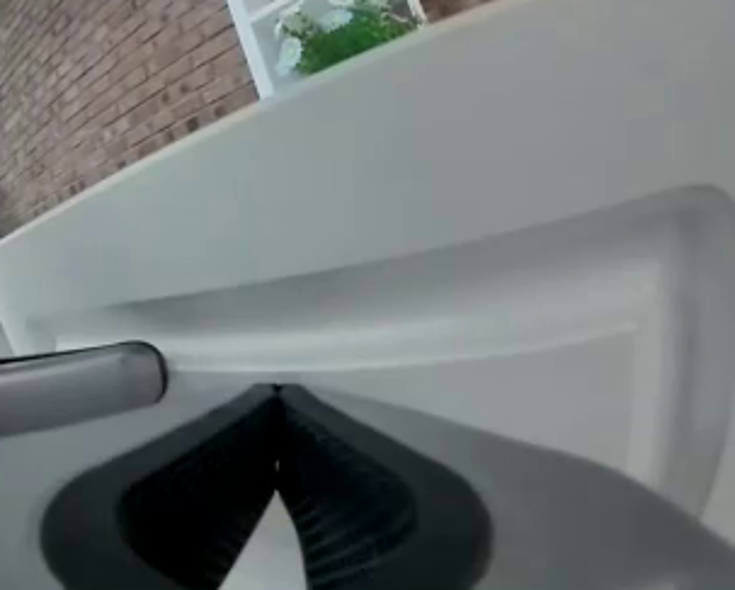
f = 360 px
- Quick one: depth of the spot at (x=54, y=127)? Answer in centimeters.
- 102.7 centimeters
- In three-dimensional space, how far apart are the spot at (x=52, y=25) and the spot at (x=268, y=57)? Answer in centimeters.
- 125.9 centimeters
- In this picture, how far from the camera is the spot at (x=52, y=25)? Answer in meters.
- 0.831 meters
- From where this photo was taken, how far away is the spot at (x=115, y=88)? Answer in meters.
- 0.903 meters
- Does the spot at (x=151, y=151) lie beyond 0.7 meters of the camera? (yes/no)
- yes
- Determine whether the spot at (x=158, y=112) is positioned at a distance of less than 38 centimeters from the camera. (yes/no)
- no
